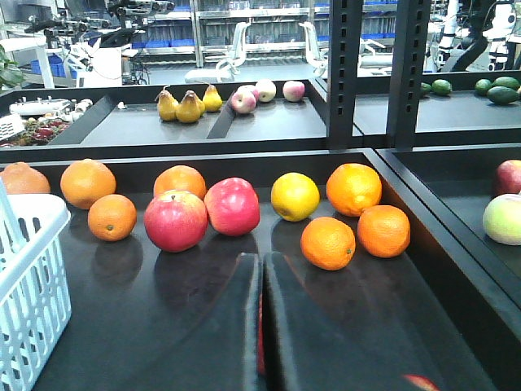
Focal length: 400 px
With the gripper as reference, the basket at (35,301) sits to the left.
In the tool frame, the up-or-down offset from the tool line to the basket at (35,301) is 18.0 cm down.
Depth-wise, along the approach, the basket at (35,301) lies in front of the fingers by 23.5 cm.
